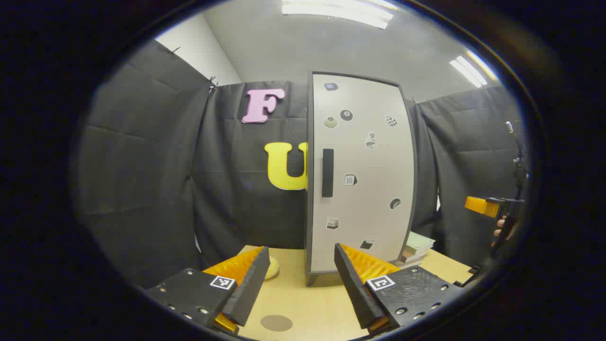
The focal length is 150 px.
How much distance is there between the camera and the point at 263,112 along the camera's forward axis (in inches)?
37.71

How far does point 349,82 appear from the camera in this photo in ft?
1.482

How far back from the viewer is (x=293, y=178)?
35.08 inches

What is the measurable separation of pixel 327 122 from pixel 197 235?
3.698 feet

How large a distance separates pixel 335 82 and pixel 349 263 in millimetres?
586

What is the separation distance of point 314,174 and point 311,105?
25.2 centimetres

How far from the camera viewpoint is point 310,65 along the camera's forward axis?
72.17 inches

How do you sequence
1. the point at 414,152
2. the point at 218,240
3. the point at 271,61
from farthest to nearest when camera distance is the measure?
the point at 271,61 > the point at 218,240 > the point at 414,152

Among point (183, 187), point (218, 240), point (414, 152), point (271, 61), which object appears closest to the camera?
point (414, 152)

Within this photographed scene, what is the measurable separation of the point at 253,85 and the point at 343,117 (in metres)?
0.961

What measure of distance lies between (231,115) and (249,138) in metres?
0.264

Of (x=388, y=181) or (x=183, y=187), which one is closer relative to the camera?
(x=388, y=181)

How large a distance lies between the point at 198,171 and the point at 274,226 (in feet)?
2.097

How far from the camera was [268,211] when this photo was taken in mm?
881

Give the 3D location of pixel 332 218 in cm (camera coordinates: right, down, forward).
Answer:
(9.2, 15.5, 43.3)

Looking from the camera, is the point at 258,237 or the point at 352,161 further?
the point at 258,237

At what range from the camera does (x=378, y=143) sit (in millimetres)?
439

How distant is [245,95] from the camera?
96.1 cm

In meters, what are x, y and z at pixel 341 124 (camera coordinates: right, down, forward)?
(0.122, -0.170, 0.436)

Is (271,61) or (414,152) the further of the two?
(271,61)

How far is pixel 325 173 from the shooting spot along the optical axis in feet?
1.393

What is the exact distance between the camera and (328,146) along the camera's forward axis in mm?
435

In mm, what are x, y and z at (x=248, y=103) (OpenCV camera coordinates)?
(-394, -587, 956)
